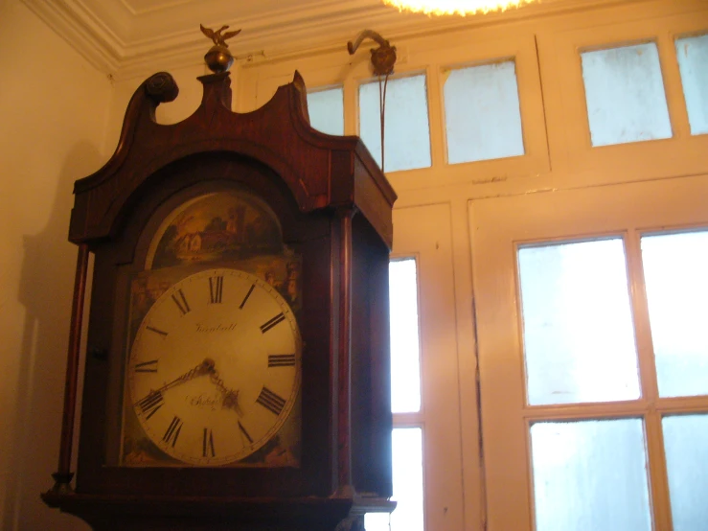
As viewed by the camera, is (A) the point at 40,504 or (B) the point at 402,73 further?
(B) the point at 402,73

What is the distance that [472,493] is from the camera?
1452mm

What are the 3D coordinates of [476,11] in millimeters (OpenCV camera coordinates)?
(288, -595, 1726)

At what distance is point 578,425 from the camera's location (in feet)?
4.80

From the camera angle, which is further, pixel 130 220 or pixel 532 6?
pixel 532 6

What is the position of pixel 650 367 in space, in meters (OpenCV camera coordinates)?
(0.58, 0.20, 1.45)

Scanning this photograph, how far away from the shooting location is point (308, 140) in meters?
1.23

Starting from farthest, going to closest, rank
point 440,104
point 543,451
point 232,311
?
point 440,104
point 543,451
point 232,311

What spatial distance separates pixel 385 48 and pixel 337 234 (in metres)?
0.77

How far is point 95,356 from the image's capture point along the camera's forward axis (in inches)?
49.6

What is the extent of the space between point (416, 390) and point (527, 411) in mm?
235

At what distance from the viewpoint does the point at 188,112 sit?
1.86 m

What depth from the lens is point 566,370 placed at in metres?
1.50

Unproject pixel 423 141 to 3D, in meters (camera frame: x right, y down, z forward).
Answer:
(0.17, -0.30, 1.75)

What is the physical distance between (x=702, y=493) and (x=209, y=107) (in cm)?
115

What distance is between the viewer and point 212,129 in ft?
4.22

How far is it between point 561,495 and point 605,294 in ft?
1.36

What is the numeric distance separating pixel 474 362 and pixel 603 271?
331mm

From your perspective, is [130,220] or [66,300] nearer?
[130,220]

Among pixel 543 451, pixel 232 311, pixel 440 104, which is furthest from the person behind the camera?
pixel 440 104

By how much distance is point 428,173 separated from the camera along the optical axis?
1688mm

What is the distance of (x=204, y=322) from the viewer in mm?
1229

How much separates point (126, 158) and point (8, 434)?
63cm
